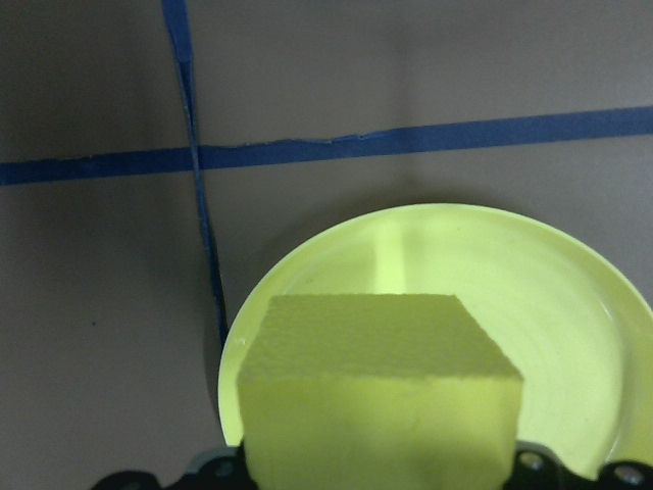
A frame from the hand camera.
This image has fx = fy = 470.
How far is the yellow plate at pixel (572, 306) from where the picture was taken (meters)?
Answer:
0.21 m
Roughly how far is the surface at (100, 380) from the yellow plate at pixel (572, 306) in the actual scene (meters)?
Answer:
0.24 m
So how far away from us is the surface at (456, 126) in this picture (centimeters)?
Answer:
19 cm
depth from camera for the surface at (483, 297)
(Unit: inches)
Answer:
8 in
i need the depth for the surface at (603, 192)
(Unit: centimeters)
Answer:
20 cm
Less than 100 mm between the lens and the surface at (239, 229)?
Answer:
No
